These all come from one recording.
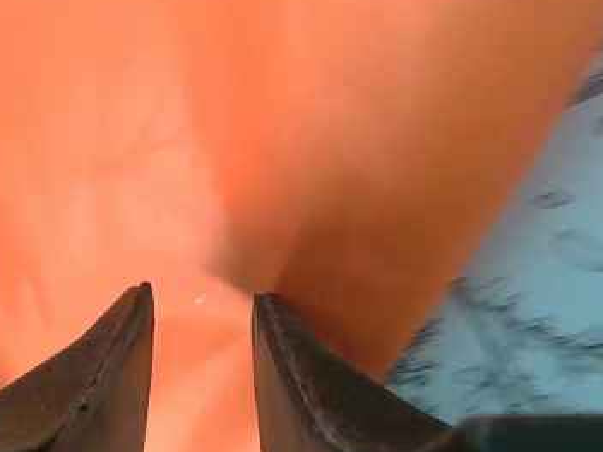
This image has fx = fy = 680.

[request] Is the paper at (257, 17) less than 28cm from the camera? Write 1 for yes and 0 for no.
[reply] 1
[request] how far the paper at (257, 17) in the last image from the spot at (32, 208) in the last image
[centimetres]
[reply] 9.4
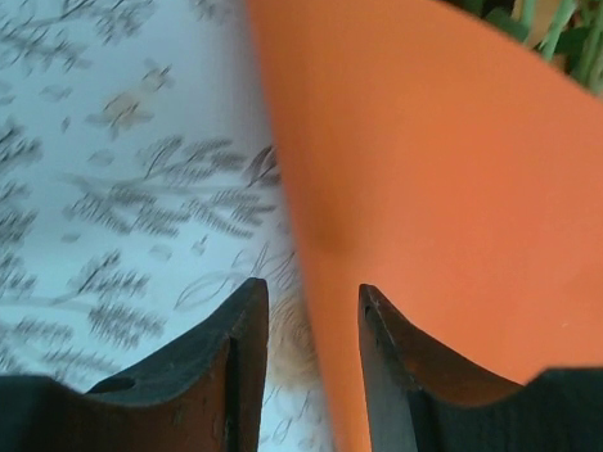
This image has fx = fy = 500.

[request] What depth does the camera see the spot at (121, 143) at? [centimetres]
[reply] 16.4
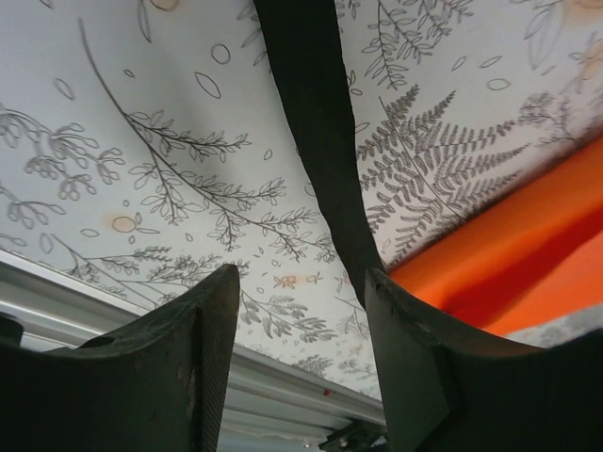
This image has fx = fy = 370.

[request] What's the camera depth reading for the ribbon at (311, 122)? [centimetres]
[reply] 14.4
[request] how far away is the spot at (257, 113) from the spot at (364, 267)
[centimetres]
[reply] 12.3
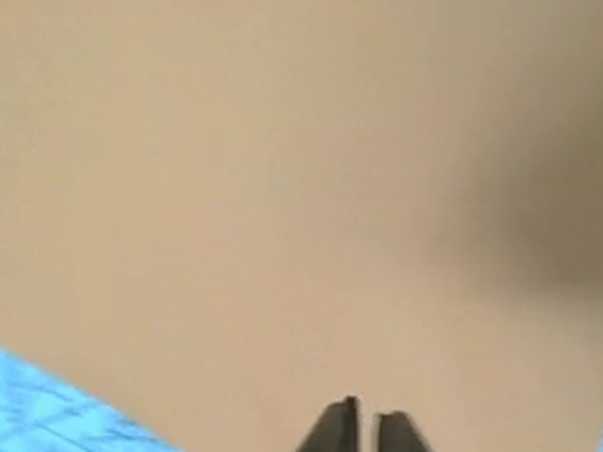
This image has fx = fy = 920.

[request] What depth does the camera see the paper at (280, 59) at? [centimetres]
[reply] 17.9
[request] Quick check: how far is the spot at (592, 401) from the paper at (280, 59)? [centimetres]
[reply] 8.7
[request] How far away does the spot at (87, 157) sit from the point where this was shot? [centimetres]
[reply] 22.7
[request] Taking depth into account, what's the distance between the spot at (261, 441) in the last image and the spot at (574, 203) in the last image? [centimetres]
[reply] 11.1
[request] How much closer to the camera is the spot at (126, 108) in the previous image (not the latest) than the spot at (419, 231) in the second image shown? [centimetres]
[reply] 8.2
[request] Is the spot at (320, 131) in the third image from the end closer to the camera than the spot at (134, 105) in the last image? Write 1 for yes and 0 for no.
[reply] 1
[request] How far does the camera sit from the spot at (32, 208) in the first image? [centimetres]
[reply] 18.6
